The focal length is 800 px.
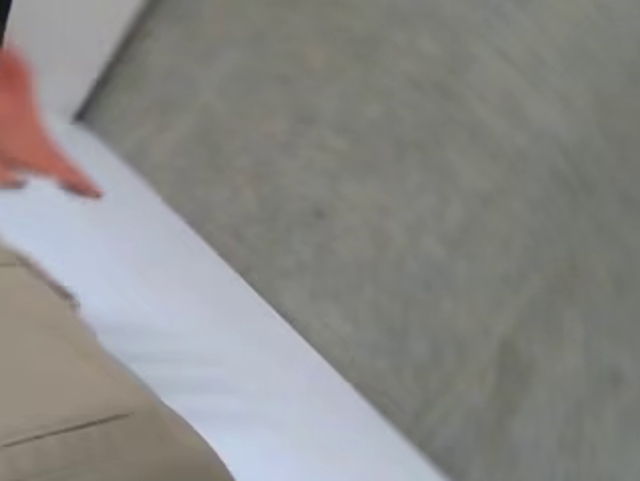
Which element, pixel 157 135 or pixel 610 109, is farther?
pixel 157 135

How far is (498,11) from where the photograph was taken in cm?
70.2

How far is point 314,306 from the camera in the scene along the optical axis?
0.76 meters

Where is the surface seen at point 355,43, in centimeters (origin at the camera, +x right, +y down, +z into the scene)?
(3.5, -19.6, 78.0)

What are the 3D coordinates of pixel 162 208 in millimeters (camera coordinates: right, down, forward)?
(-166, -35, 846)

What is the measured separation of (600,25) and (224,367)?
0.41 metres

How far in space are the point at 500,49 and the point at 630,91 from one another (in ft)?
0.41

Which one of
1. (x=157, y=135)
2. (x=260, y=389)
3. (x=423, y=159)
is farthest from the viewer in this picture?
(x=157, y=135)

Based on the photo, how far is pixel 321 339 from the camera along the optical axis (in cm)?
74.6

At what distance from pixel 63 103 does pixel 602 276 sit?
2.089 ft

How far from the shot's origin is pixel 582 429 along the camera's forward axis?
1.999 ft

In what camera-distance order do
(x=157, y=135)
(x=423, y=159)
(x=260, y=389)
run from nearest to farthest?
(x=260, y=389) < (x=423, y=159) < (x=157, y=135)

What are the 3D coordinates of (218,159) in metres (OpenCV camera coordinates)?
(-0.107, -0.086, 0.849)

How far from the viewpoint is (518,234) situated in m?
0.66

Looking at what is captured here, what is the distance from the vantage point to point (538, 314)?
64.1cm

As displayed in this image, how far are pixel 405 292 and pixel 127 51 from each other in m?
0.48

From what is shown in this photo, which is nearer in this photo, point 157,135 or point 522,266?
point 522,266

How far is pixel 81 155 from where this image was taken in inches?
32.87

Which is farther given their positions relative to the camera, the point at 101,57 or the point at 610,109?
the point at 101,57

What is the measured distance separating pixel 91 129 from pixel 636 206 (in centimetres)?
63.2

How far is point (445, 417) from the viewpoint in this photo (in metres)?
0.67

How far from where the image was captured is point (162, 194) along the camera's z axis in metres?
0.88

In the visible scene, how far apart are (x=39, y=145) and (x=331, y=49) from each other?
0.971 ft
